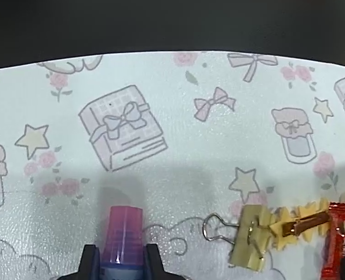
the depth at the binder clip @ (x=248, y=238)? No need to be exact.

134 millimetres

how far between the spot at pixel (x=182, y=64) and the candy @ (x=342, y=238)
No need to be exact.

141 millimetres

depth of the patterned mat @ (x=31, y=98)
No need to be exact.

142 millimetres

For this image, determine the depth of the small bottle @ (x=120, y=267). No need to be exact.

106 millimetres

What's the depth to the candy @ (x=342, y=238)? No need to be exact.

138 millimetres

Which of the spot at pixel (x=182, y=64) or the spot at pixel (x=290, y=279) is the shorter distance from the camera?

the spot at pixel (x=290, y=279)

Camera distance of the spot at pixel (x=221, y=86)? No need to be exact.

168 millimetres

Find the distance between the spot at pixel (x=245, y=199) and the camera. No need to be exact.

147 millimetres

